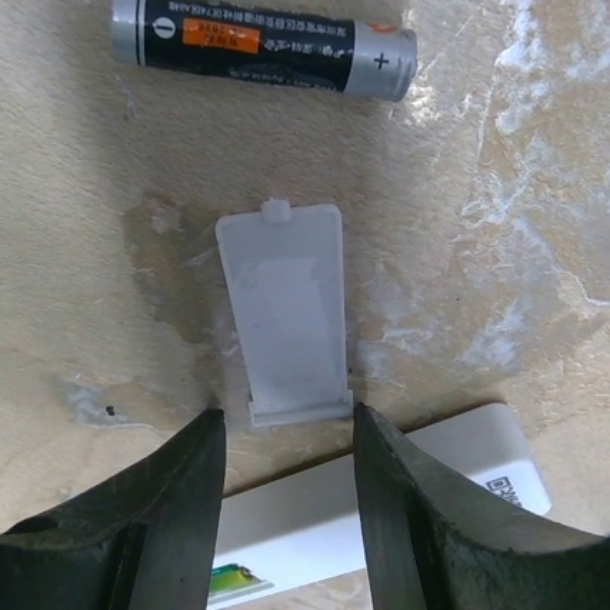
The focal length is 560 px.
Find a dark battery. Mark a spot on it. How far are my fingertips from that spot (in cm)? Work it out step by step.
Where the fingertips would meet: pixel (284, 415), depth ~ 14.9 cm
Dark battery: pixel (185, 35), depth ~ 7.4 cm
Ahead = object depth - fingertip depth = 7.4 - 14.9 = -7.5 cm
Right of the fingertips ~ -1.2 cm
Down from the fingertips ~ -5.9 cm
Straight-line distance = sqrt(ahead**2 + right**2 + down**2) = sqrt((-7.5)**2 + (-1.2)**2 + (-5.9)**2) = 9.6 cm
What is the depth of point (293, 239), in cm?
10.8
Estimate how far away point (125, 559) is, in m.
0.061
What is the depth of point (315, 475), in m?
0.163
